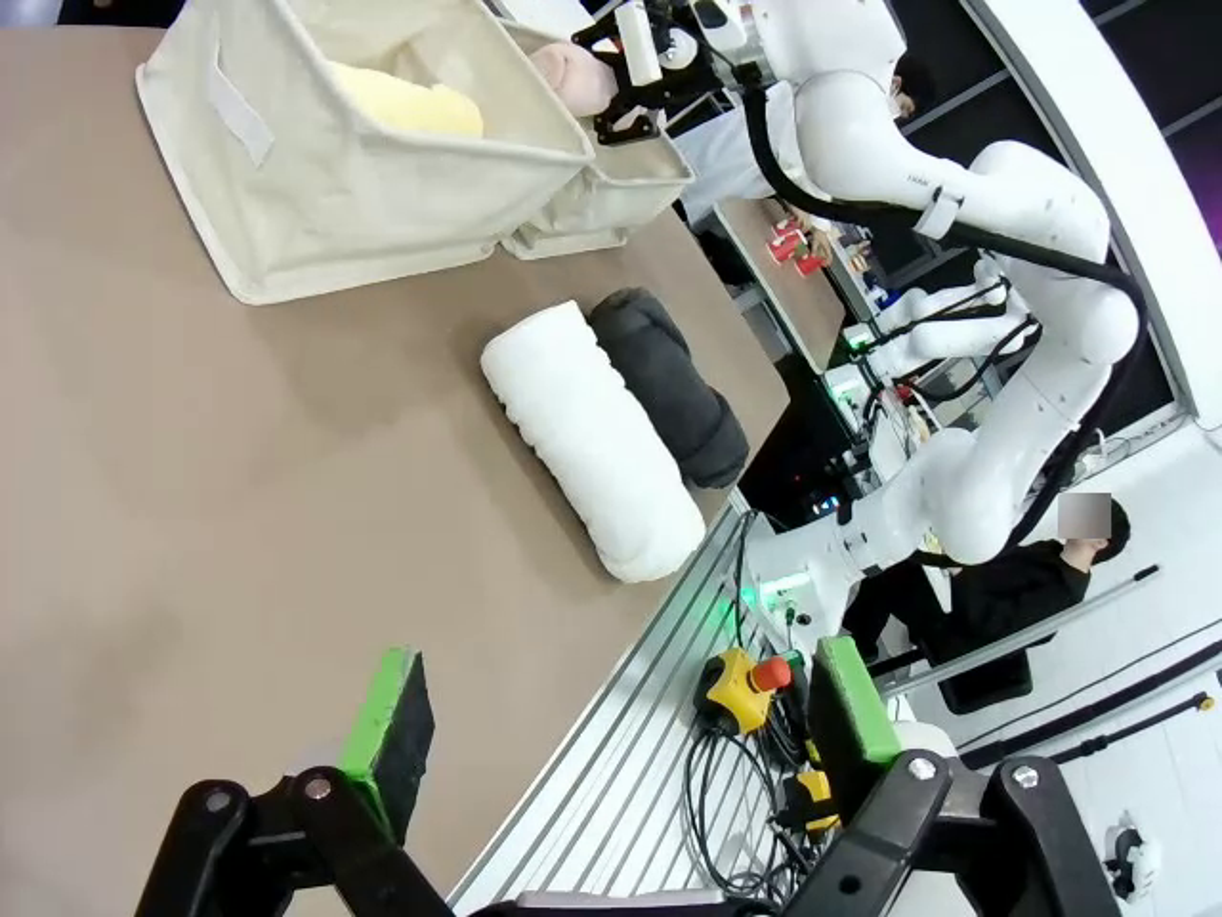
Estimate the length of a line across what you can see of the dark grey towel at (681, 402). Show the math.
Real size ~ 21.3 cm
Edges: (613, 295), (733, 482)
Apparent size = sqrt((733 - 613)**2 + (482 - 295)**2) = 222 px
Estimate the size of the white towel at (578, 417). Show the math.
Real size ~ 20.9 cm
Edges: (518, 323), (675, 569)
Apparent size = sqrt((675 - 518)**2 + (569 - 323)**2) = 292 px
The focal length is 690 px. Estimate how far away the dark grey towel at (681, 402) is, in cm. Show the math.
Distance = focal length * real size / apparent size = 690 * 21.3 / 222 = 66.2 cm
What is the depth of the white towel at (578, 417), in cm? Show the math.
Distance = focal length * real size / apparent size = 690 * 20.9 / 292 = 49.4 cm
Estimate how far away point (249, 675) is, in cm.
27.5
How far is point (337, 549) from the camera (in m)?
0.344
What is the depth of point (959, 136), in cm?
385.3
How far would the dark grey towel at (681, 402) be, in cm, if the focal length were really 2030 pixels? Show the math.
Distance = focal length * real size / apparent size = 2030 * 21.3 / 222 = 194.8 cm
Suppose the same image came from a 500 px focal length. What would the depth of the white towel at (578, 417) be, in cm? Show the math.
Distance = focal length * real size / apparent size = 500 * 20.9 / 292 = 35.8 cm
